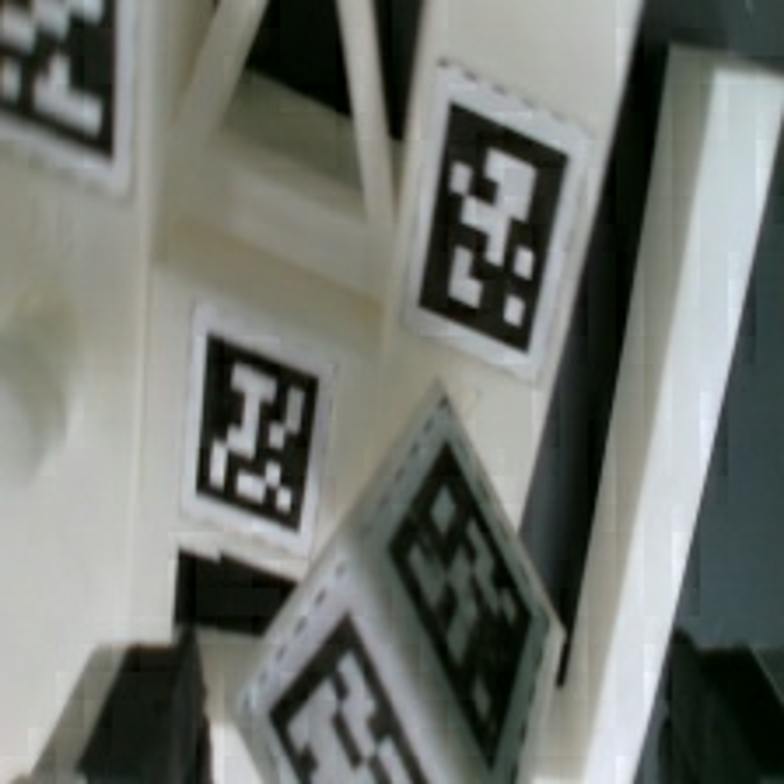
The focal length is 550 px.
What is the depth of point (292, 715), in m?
0.082
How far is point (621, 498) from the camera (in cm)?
20.3
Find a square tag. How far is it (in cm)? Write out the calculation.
Position in the image: (260, 407)
Edges: (186, 427), (326, 437)
Span in pixels = √((326 - 186)² + (437 - 427)²) = 140 px
True span ≈ 2.9 cm
Depth = focal length × true span / span in pixels = 550 × 2.9 / 140 = 11.4 cm
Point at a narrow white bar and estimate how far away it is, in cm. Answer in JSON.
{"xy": [719, 127], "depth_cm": 15.7}
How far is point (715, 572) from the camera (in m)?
0.231
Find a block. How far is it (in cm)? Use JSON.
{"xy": [421, 642], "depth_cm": 7.9}
